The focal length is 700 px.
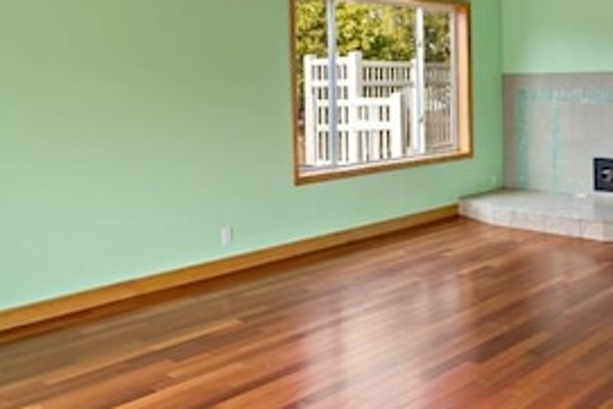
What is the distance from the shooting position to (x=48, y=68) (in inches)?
171

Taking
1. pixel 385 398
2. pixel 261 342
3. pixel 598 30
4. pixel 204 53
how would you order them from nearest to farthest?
1. pixel 385 398
2. pixel 261 342
3. pixel 204 53
4. pixel 598 30

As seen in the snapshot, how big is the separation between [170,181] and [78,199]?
0.65 meters

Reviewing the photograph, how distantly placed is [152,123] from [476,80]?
3733 mm

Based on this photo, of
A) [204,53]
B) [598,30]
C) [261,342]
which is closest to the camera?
[261,342]

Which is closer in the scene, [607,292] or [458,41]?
[607,292]

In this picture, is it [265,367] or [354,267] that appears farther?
[354,267]

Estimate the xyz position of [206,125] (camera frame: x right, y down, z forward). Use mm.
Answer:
(-708, -593, 5125)

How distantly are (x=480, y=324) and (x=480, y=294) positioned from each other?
561mm

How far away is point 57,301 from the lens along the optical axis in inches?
181

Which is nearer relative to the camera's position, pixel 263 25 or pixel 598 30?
pixel 263 25

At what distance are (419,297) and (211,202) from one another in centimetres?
167

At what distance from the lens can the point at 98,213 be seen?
4693 millimetres

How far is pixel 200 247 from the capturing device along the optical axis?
5216 mm

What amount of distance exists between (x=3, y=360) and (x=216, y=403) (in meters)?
1.34

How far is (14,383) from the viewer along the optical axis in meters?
3.65

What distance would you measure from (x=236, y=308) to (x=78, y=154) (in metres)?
1.38

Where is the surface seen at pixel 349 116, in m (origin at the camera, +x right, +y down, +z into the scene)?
(0.40, -0.82, 6.30)

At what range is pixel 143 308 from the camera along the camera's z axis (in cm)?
466

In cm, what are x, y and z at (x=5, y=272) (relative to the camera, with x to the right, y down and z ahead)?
(-174, 36, 439)

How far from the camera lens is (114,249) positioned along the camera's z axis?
4.80 m

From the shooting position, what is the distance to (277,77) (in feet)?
18.0

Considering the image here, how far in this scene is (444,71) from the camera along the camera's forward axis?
7089 millimetres
